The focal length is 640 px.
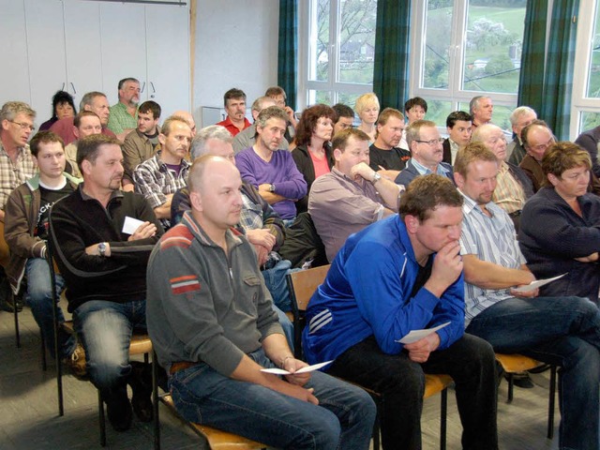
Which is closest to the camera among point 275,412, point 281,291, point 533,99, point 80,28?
point 275,412

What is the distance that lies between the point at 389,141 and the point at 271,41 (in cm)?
537

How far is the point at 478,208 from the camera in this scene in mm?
2838

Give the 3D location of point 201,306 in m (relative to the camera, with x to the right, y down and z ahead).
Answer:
(-0.30, 0.25, 1.94)

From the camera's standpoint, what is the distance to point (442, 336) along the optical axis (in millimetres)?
2256

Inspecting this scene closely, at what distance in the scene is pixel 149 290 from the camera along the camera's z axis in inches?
79.3

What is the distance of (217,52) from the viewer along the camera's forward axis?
350 inches

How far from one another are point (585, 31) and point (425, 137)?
2828mm

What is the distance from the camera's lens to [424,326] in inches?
84.8

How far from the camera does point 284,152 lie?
4109 mm

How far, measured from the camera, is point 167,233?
2031 mm

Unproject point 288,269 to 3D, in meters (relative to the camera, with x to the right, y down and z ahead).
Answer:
(-0.06, 0.21, 3.08)

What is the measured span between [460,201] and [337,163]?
1346 mm

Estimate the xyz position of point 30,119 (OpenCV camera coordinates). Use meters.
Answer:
(-1.70, -0.67, 4.04)

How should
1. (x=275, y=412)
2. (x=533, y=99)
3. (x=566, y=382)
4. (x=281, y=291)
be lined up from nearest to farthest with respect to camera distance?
1. (x=275, y=412)
2. (x=566, y=382)
3. (x=281, y=291)
4. (x=533, y=99)

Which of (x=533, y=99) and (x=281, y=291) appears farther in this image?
(x=533, y=99)

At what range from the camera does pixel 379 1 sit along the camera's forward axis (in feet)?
24.7

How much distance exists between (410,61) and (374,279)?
584 cm

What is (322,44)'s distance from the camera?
9.02 metres

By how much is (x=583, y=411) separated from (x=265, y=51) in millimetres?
7826

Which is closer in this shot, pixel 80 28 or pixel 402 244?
pixel 402 244

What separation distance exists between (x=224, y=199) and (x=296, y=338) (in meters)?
0.70

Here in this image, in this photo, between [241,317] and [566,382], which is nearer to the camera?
[241,317]
